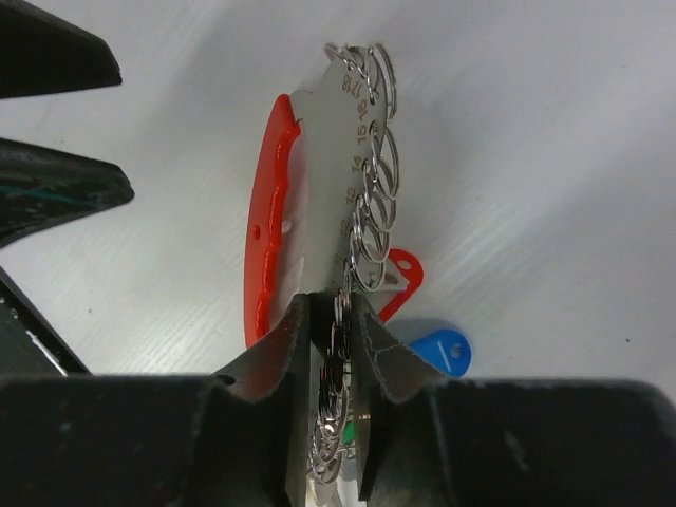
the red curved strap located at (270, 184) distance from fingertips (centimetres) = 5.8
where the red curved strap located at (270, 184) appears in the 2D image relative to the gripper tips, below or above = above
